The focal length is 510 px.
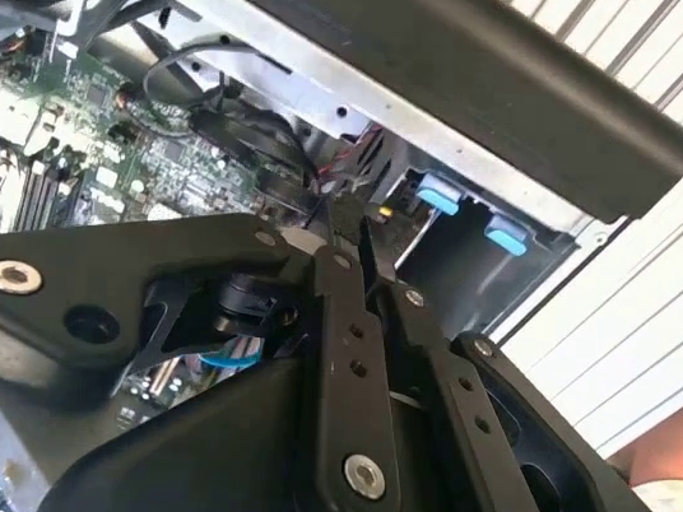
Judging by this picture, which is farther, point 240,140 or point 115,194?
point 115,194

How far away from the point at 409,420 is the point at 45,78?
0.337 m

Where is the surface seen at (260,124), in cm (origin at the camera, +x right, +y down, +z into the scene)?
(-5.0, -8.2, 31.2)

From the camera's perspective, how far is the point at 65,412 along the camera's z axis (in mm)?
66

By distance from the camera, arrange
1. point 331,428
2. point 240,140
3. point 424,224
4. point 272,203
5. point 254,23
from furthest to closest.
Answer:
point 272,203
point 240,140
point 424,224
point 254,23
point 331,428

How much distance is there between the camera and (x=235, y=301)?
4.20 inches

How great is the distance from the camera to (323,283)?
0.106 m

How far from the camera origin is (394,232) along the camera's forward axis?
204mm

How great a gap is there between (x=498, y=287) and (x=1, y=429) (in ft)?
0.669

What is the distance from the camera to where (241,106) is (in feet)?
1.022

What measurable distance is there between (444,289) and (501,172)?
0.114 metres

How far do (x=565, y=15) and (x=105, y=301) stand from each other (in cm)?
31.3

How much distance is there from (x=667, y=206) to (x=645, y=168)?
225 mm

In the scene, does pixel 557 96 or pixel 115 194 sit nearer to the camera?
pixel 557 96

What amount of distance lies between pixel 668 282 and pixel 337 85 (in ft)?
1.115

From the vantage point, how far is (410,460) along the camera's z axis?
0.080 metres

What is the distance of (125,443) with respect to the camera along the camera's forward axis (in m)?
0.061

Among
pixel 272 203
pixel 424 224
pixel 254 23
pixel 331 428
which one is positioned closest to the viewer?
pixel 331 428

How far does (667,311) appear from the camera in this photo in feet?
1.295

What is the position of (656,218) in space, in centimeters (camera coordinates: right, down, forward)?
(22.2, -2.6, 35.7)

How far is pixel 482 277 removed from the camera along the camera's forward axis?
24.9 cm

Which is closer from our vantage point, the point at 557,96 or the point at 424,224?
the point at 557,96

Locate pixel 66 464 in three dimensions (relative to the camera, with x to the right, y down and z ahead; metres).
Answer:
(-0.034, 0.026, 0.061)
